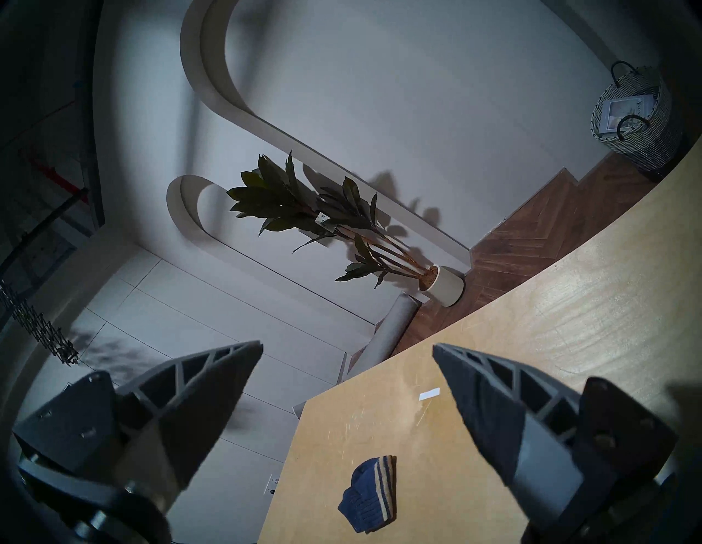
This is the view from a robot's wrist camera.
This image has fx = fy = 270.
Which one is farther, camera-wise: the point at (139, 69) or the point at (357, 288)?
point at (357, 288)
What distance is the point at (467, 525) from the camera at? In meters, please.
0.21
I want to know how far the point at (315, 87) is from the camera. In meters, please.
1.41
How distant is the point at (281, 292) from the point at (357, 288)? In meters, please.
0.72
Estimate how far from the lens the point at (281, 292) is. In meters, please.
2.52
